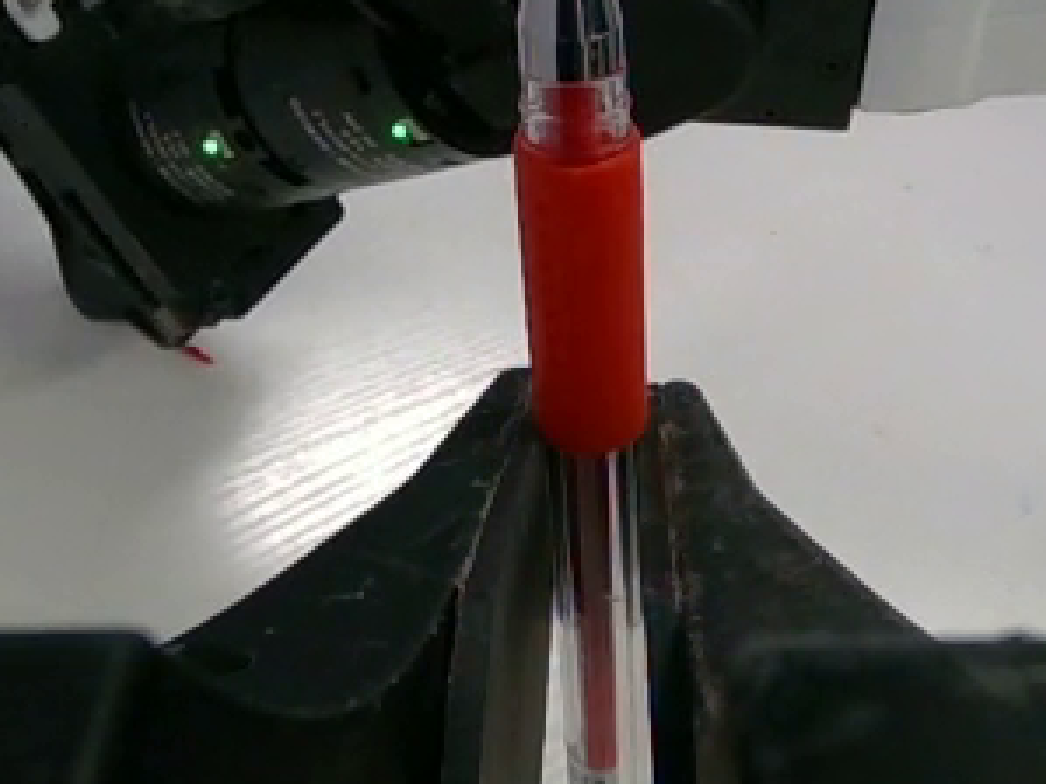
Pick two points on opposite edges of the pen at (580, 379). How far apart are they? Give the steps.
Real size: about 1.0 cm
Edges: (533, 382), (645, 376)
Size in the image = sqrt((645 - 533)^2 + (382 - 376)^2) = 112 px
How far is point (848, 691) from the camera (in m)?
0.03
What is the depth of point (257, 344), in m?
0.44
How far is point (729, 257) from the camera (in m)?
0.54
